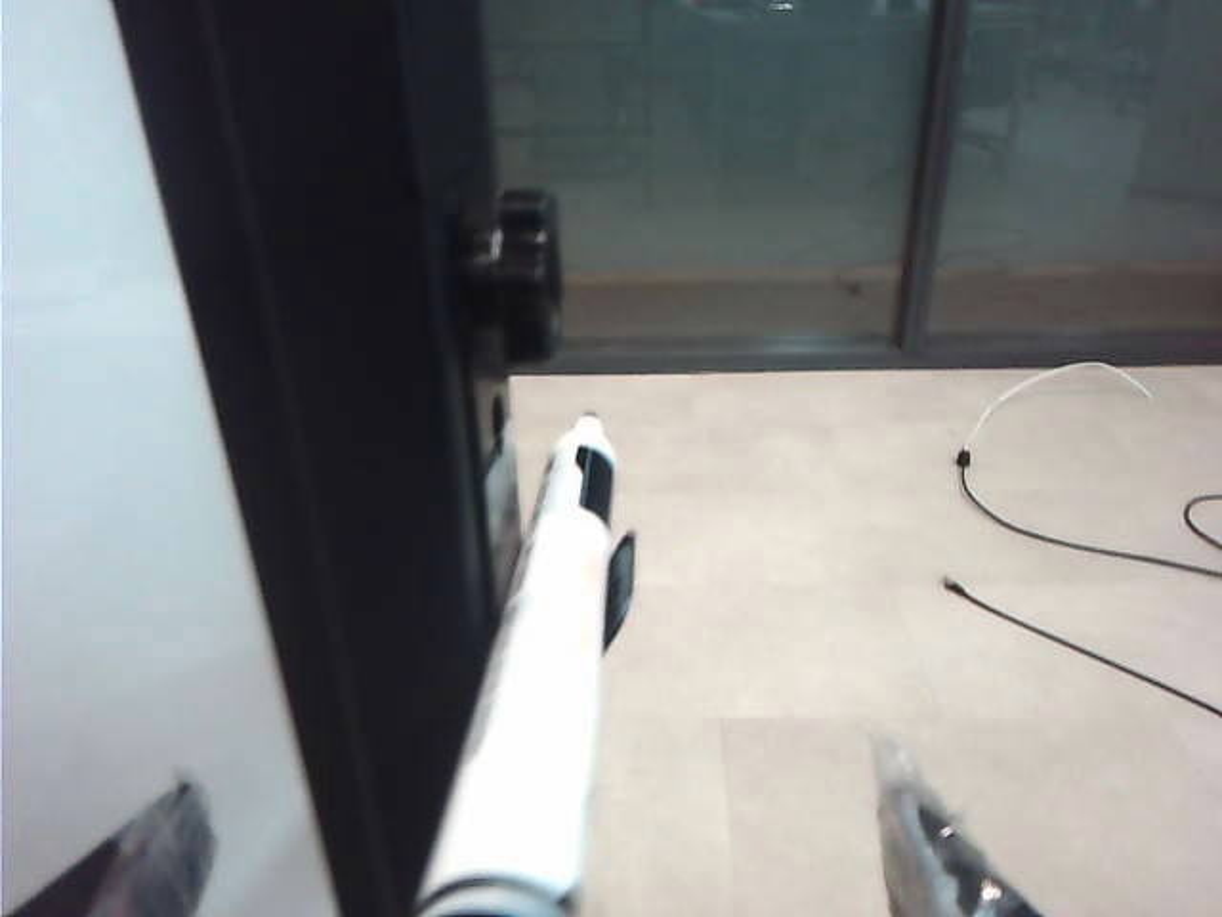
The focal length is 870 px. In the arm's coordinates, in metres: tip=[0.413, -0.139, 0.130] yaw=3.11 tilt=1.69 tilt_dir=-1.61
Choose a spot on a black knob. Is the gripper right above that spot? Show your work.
Black knob: pixel (514, 268)
Going straight down, the gripper lands at: (540, 793)
Error right in the picture: about -0.004 m
Error up in the picture: about 0.036 m
Picture right, in the arm's axes = (cos(yaw), sin(yaw)) = (cos(3.11), sin(3.11)) = (-1.000, 0.032)
Picture up, in the arm's axes = (-sin(yaw), cos(yaw)) = (-0.032, -1.000)
Move = error right * picture right + error up * picture up = -0.004 * (-1.000, 0.032) + 0.036 * (-0.032, -1.000) = (0.003, -0.036) m
Goal = tip + move = (0.413, -0.139) + (0.003, -0.036) = (0.416, -0.175) m
Distance to move = sqrt(0.003^2 + (-0.036)^2) = 0.036 m
Lined up (within 0.02 m)? 0.036 >= 0.02, so no
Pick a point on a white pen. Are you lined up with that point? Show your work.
White pen: pixel (543, 669)
Going straight down, the gripper lands at: (540, 793)
Error right in the picture: about -0.002 m
Error up in the picture: about 0.019 m
Picture right, in the arm's axes = (cos(yaw), sin(yaw)) = (cos(3.11), sin(3.11)) = (-1.000, 0.032)
Picture up, in the arm's axes = (-sin(yaw), cos(yaw)) = (-0.032, -1.000)
Move = error right * picture right + error up * picture up = -0.002 * (-1.000, 0.032) + 0.019 * (-0.032, -1.000) = (0.001, -0.019) m
Goal = tip + move = (0.413, -0.139) + (0.001, -0.019) = (0.414, -0.158) m
Distance to move = sqrt(0.001^2 + (-0.019)^2) = 0.019 m
Lined up (within 0.02 m)? 0.019 < 0.02, so yes
